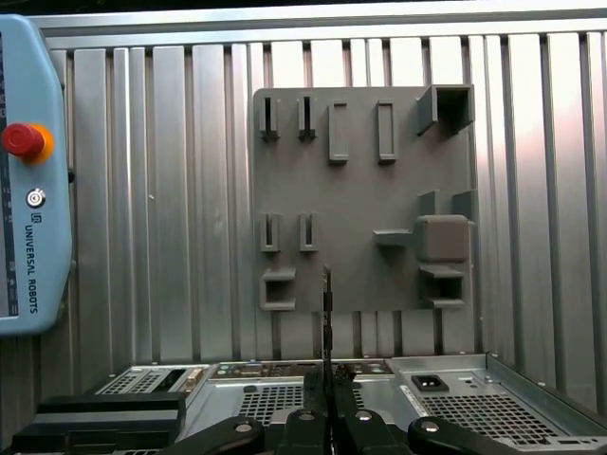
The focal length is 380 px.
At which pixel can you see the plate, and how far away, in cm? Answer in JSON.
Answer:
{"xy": [361, 191], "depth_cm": 36.2}

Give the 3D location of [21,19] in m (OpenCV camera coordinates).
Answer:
(-0.257, -0.195, 0.341)

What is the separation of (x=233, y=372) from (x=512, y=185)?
31.8 cm

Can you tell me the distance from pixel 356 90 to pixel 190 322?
27.8 centimetres

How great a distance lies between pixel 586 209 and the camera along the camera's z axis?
367 mm

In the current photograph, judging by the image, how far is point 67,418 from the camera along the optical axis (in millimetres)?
226

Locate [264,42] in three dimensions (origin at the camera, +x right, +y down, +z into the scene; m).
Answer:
(-0.038, -0.190, 0.372)

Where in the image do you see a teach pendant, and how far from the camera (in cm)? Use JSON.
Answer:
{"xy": [28, 191], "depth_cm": 33.4}

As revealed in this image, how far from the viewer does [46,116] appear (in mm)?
336

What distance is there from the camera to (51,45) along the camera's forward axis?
37.1cm

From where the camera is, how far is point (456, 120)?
0.352 m

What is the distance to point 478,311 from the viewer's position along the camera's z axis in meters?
0.365

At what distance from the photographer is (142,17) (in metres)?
0.372

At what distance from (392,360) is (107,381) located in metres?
0.252

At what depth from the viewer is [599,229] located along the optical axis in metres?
0.366

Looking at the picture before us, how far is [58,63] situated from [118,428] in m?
0.349

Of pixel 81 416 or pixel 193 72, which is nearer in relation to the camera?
pixel 81 416
